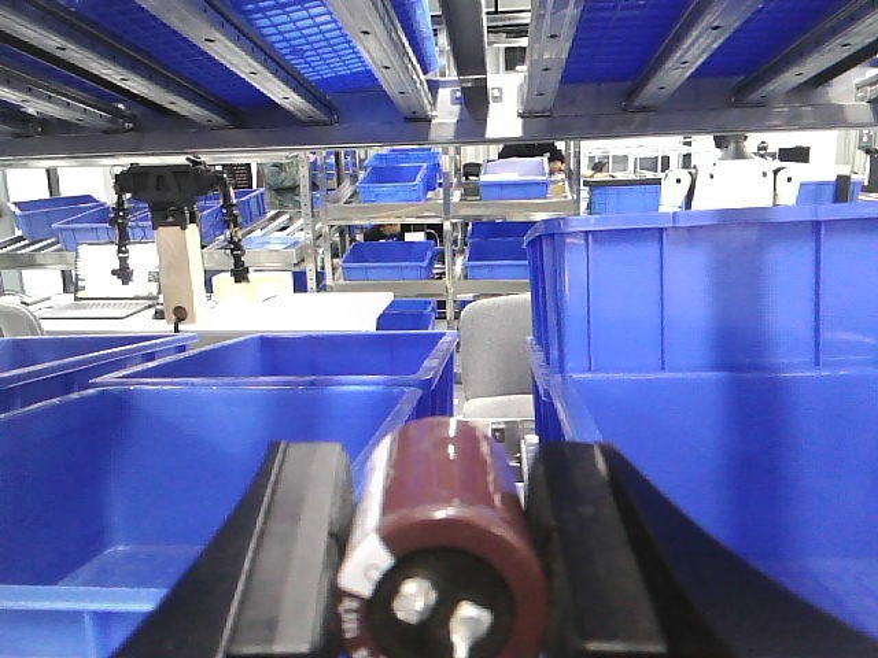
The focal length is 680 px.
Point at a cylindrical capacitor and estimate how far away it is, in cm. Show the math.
Location: (442, 528)
Edge pixels: (351, 537), (530, 537)
Span in pixels = 530 - 351 = 179 px
Actual span ≈ 2.4 cm
Distance from the camera = focal length * actual span / span in pixels = 680 * 2.4 / 179 = 9.1 cm
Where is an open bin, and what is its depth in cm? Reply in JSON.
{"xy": [179, 465], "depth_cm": 63.9}
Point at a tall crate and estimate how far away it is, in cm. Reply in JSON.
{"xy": [701, 288], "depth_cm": 58.1}
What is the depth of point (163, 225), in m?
1.80
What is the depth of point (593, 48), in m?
0.78
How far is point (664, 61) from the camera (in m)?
0.72
